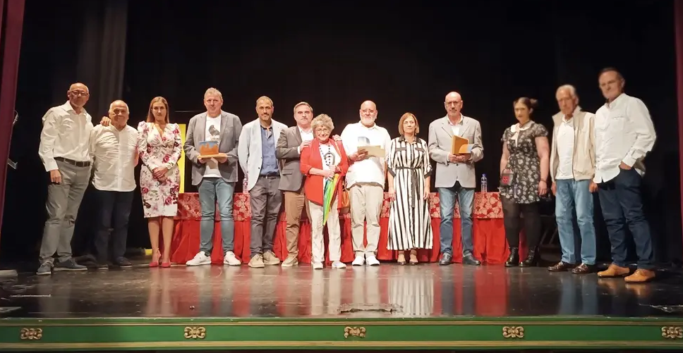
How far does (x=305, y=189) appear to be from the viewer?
426 cm

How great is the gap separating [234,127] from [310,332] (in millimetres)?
2822

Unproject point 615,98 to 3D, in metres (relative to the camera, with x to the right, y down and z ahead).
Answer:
(2.00, -0.57, 3.57)

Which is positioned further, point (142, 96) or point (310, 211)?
point (142, 96)

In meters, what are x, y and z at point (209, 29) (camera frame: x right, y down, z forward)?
(-1.66, -1.85, 6.15)

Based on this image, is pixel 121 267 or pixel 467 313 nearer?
pixel 467 313

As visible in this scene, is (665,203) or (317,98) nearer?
(665,203)

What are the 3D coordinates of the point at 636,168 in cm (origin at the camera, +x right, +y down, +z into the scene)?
(208, -6, 344)

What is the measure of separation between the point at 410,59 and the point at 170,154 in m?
3.33

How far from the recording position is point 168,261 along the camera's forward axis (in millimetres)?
4405

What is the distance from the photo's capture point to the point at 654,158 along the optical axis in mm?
5003

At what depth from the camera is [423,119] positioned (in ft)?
20.7

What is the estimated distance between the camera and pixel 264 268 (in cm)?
427

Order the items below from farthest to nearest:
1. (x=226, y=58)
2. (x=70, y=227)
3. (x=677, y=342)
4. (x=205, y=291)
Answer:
(x=226, y=58), (x=70, y=227), (x=205, y=291), (x=677, y=342)

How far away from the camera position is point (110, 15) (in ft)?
18.3

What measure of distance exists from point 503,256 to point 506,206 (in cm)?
64

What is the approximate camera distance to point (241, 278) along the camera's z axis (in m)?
3.58

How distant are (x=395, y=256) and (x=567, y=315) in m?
2.86

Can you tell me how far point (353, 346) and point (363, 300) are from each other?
462 millimetres

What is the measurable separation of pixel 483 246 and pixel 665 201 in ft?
6.08

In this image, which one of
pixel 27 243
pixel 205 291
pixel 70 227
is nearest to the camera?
pixel 205 291

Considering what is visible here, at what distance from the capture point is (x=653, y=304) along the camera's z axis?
101 inches

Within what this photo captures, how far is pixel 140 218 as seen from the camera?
5.93m
